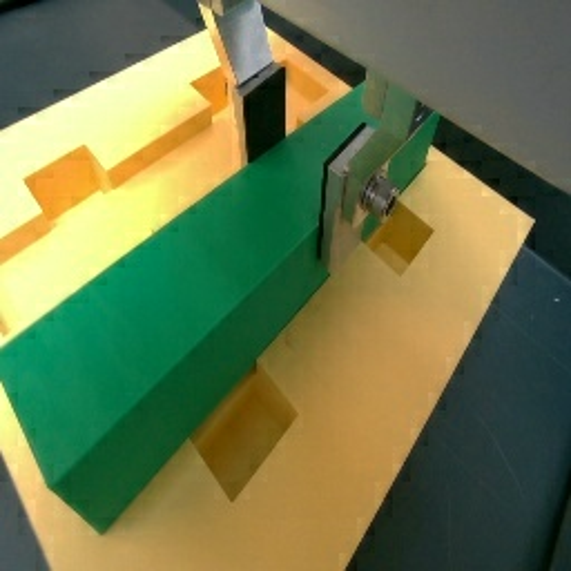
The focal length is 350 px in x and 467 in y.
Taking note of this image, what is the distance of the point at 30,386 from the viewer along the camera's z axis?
8.9cm

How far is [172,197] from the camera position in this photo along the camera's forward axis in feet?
0.607

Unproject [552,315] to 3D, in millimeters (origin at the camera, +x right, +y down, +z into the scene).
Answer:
(177, 15, 223)

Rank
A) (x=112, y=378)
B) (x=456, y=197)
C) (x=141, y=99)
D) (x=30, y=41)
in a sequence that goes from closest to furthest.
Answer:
(x=112, y=378), (x=456, y=197), (x=141, y=99), (x=30, y=41)

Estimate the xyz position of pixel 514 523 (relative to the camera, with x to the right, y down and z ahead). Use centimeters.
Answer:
(11.3, 8.6, 16.6)

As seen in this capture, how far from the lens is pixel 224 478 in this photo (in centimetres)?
13.3

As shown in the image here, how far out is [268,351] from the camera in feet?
0.453

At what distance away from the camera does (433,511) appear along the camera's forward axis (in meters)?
0.166

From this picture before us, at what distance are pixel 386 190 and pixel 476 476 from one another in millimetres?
134

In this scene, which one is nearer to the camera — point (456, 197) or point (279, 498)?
point (279, 498)

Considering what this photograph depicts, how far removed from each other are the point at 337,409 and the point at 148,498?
69 mm

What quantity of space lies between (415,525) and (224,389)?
110 millimetres

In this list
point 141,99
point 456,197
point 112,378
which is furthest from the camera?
point 141,99

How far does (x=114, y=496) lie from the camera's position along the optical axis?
10.0 centimetres

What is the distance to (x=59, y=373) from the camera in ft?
0.299

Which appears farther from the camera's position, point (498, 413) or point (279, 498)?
point (498, 413)

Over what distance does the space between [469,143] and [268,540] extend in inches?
9.53

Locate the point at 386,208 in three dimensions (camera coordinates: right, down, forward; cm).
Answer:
(3.4, -1.8, 10.8)

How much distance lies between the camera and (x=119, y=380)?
0.299 feet

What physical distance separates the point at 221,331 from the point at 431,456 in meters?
0.133

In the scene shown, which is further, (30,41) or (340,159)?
(30,41)

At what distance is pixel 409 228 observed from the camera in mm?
186

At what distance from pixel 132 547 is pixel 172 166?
0.145m
